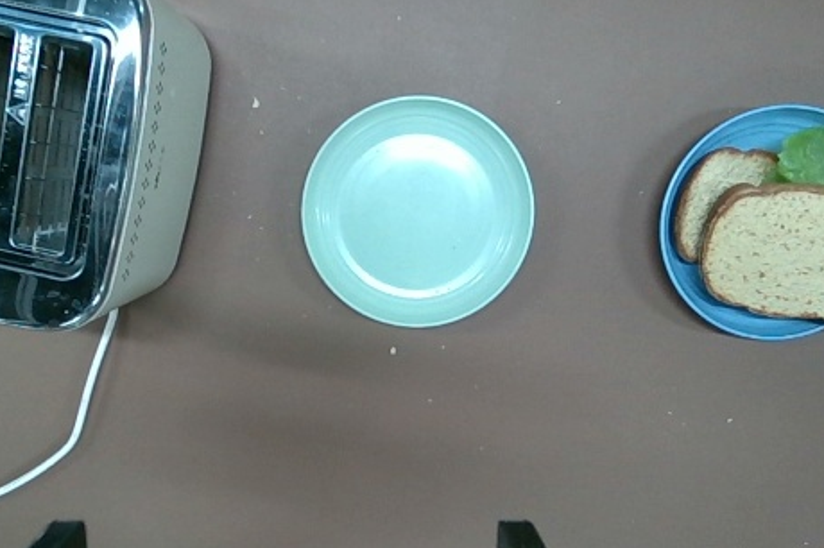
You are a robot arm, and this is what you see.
(1) What is the distance between the blue plate at 756,129 and the toaster at 60,85, measured point to point? Answer in inches.
Solution: about 22.0 in
(2) Of the toaster and the mint-green plate at 418,210, which one is farther from the camera?
Solution: the mint-green plate
(3) 4 in of clearance, enough for the mint-green plate at 418,210?
Solution: no
